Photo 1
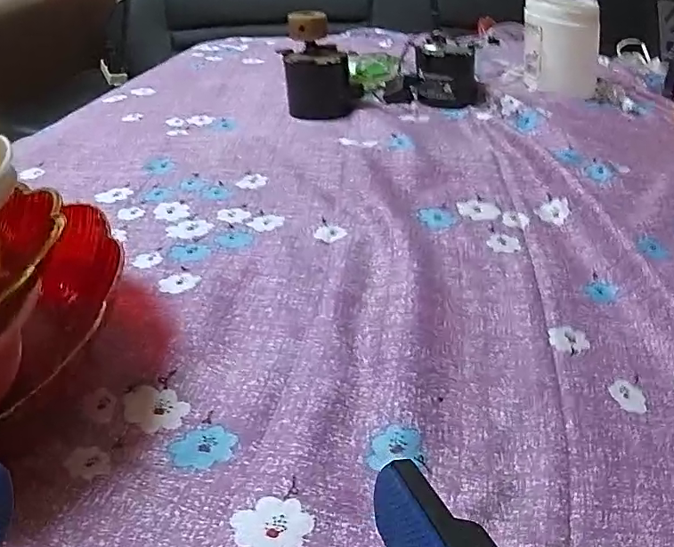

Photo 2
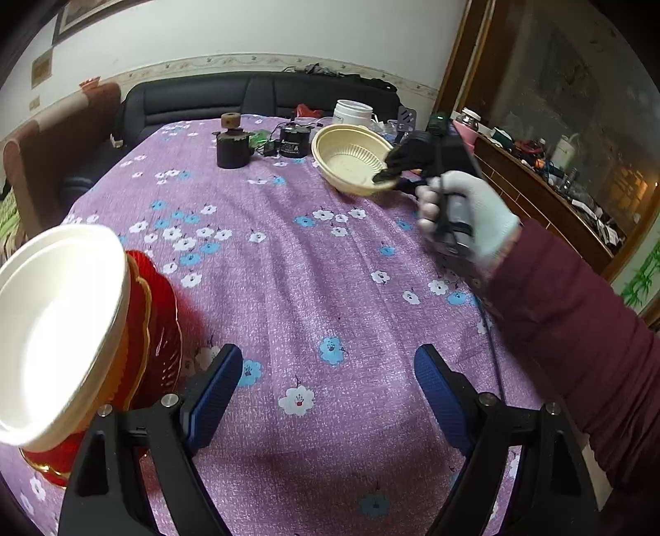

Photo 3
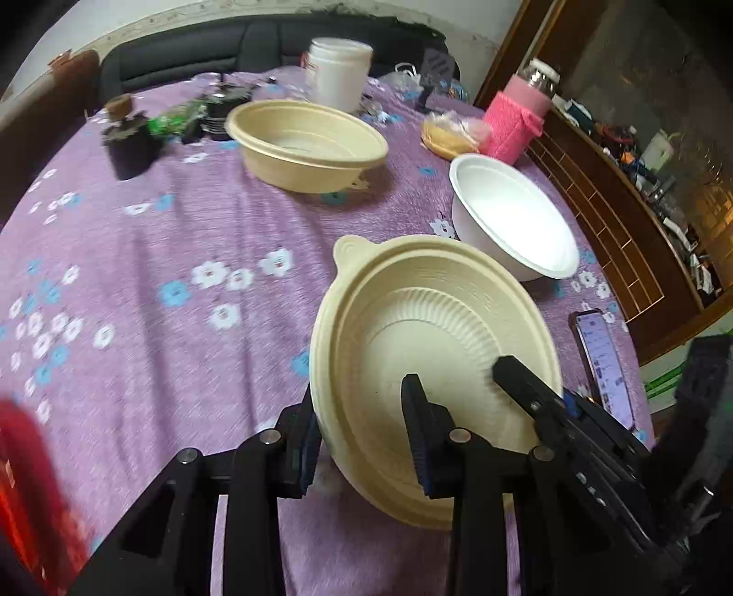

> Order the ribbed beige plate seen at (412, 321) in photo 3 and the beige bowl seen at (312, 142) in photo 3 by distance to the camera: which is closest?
ribbed beige plate
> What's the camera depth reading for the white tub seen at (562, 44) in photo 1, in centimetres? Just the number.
49.4
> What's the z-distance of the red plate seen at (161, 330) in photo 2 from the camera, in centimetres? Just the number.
11.9
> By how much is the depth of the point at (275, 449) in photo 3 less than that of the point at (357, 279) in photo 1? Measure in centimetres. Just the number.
19.8
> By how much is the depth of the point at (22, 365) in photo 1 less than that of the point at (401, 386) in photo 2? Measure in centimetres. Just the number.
2.6
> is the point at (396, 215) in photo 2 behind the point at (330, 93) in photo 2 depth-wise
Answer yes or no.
No
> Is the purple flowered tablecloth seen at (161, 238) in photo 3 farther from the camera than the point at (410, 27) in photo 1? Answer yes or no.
No
